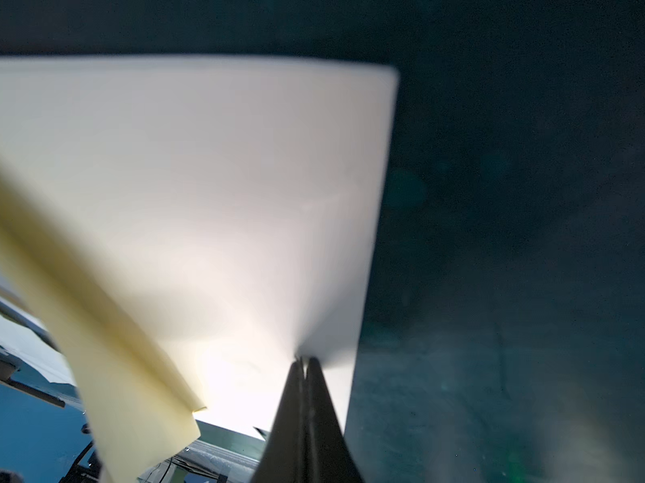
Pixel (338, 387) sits 11.3 centimeters from the camera.
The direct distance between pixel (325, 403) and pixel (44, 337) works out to 24.6 centimeters.
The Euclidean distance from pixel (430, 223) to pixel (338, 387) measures 8.5 centimeters.
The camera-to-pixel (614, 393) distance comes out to 7.4 centimeters.
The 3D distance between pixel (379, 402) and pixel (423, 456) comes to 6.4 centimeters.
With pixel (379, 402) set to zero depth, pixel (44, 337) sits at 8.1 centimeters.
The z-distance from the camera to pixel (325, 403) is 7.6 centimeters.
